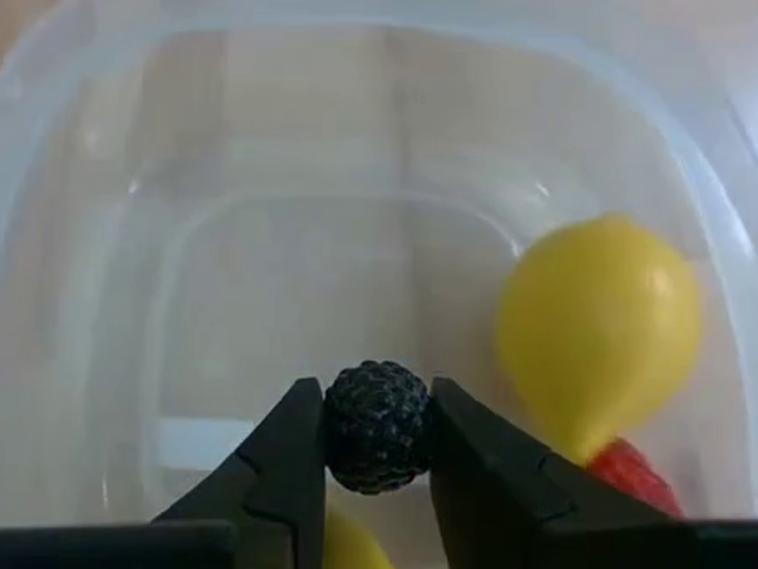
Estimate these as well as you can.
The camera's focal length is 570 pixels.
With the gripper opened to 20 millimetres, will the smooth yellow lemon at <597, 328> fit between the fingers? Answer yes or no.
no
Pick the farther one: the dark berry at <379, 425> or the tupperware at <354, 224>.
the tupperware
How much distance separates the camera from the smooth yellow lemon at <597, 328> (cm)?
That's 12.3 centimetres.
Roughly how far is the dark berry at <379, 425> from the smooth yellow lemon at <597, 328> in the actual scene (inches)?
2.3 inches or so.
